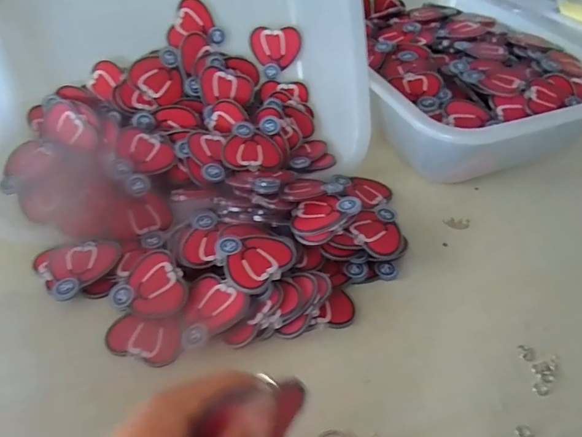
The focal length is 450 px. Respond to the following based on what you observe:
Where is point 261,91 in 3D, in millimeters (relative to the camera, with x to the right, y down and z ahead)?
(-29, -127, 450)

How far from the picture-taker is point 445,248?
14.49 inches

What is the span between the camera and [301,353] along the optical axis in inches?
11.80

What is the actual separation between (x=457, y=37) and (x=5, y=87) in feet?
1.504

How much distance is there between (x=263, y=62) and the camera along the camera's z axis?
0.448 m

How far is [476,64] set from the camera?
0.446 m

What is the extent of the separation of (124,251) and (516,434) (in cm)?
29.4

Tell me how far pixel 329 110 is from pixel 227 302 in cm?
22.7

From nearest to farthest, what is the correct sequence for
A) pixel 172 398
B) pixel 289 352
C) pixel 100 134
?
pixel 172 398
pixel 289 352
pixel 100 134

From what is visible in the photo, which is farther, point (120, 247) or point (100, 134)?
point (100, 134)

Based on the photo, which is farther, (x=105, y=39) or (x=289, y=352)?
(x=105, y=39)

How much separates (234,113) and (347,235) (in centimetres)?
16.5

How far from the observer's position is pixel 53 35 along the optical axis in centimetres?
41.1

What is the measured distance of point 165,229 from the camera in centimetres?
37.4

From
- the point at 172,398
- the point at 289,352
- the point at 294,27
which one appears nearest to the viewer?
the point at 172,398

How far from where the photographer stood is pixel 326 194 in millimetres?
368

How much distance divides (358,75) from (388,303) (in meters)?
0.203

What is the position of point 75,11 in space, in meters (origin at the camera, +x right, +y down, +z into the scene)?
(-0.202, -0.194, 0.423)

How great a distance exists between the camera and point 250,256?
1.061ft

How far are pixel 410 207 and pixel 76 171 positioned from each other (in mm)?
289

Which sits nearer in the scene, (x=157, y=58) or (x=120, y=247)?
(x=120, y=247)

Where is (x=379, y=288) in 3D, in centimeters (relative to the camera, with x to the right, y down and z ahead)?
(6.6, 5.2, 33.7)

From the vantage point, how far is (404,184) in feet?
1.391
